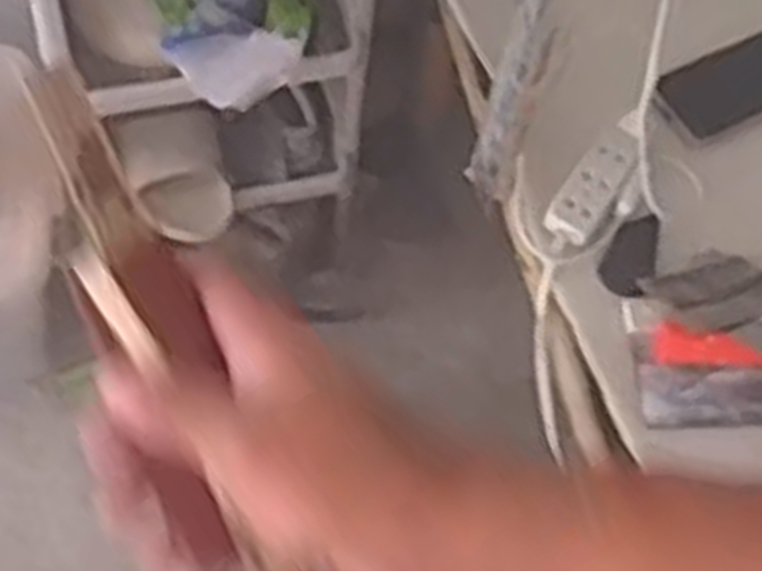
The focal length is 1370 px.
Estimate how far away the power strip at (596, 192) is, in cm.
120.2
